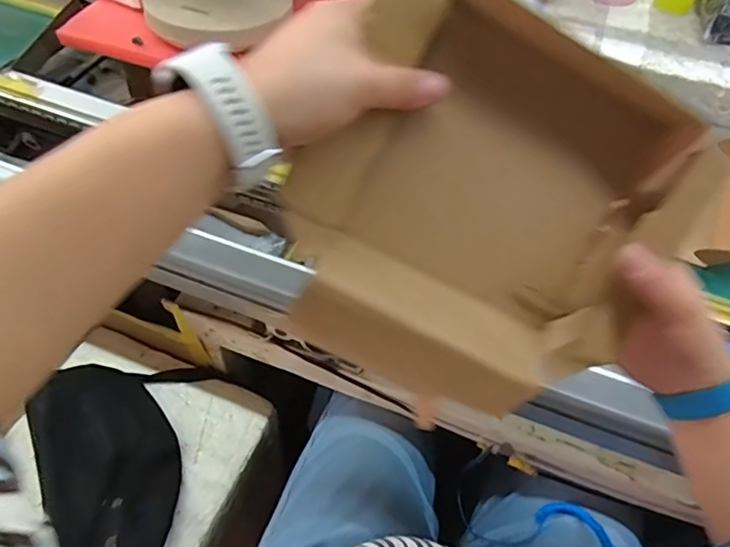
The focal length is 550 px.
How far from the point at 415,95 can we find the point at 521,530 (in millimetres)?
464

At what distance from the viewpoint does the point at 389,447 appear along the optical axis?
59.0 cm

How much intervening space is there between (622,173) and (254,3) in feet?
1.871

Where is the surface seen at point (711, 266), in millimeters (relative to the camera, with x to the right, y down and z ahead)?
(347, -7, 564)

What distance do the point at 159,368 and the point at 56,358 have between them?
0.523 meters

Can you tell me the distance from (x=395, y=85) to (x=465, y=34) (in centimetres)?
5.4

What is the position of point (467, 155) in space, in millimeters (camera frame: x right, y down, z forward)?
(59, -69, 322)

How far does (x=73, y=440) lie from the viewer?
59.3 centimetres

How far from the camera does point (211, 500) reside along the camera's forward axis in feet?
2.066

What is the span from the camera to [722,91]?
0.690 meters

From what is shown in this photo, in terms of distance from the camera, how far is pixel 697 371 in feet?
1.065

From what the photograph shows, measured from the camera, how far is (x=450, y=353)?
321 millimetres

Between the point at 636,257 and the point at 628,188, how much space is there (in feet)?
0.158

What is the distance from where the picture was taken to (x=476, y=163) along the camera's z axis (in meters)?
0.324

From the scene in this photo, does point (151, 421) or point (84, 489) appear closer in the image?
point (84, 489)

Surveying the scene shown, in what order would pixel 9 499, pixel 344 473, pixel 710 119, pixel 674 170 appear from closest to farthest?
pixel 9 499 < pixel 674 170 < pixel 344 473 < pixel 710 119

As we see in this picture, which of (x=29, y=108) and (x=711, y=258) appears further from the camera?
(x=29, y=108)

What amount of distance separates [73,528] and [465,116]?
1.750 ft

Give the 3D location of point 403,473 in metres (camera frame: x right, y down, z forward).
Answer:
(0.040, 0.208, 0.581)

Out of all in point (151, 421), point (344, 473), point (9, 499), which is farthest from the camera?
point (151, 421)

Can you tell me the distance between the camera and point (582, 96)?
310 millimetres

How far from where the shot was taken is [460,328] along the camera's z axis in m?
0.327

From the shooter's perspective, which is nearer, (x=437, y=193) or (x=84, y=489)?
(x=437, y=193)
